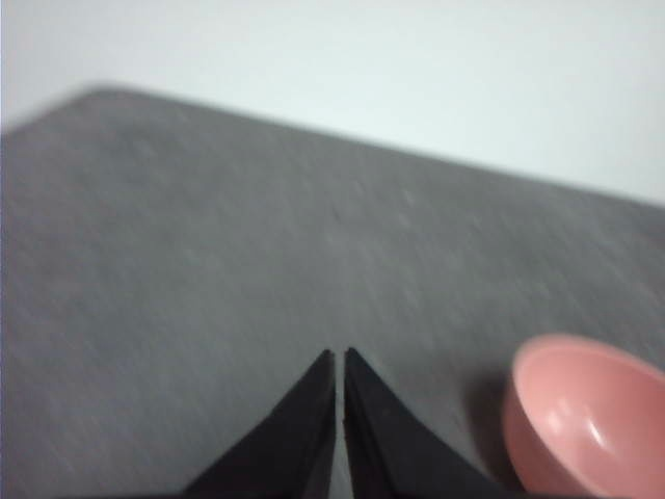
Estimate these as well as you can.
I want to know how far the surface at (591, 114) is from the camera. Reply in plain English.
In this image, the depth of the surface at (591, 114) is roughly 71.1 centimetres.
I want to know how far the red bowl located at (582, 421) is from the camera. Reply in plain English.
In this image, the depth of the red bowl located at (582, 421) is roughly 28.6 centimetres.
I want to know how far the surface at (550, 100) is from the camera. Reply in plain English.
In this image, the depth of the surface at (550, 100) is roughly 69.9 centimetres.
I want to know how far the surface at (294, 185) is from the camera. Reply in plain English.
In this image, the depth of the surface at (294, 185) is roughly 52.3 centimetres.
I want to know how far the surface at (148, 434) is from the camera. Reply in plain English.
In this image, the depth of the surface at (148, 434) is roughly 23.5 centimetres.
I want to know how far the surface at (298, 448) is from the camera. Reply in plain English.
In this image, the depth of the surface at (298, 448) is roughly 7.8 centimetres.
